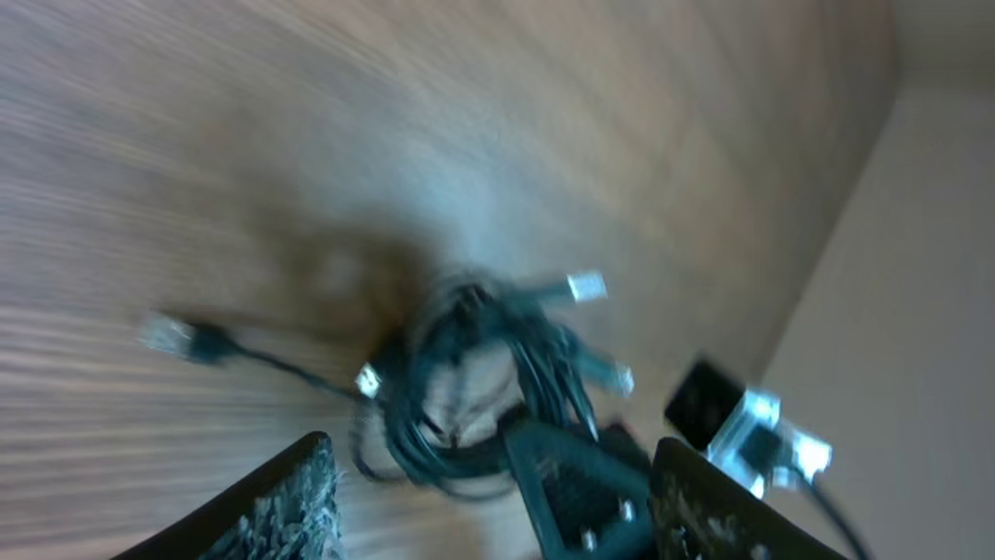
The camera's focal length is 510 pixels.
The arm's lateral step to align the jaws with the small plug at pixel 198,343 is one hundred twenty-two millimetres left.
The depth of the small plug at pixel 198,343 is two hundred four millimetres.
